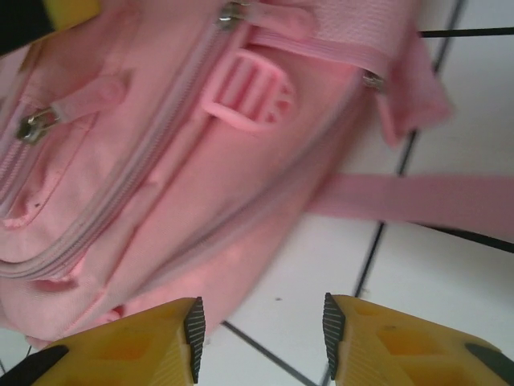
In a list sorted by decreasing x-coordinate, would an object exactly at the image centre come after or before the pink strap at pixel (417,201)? after
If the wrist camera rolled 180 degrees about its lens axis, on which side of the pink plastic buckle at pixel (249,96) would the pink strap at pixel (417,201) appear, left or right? left
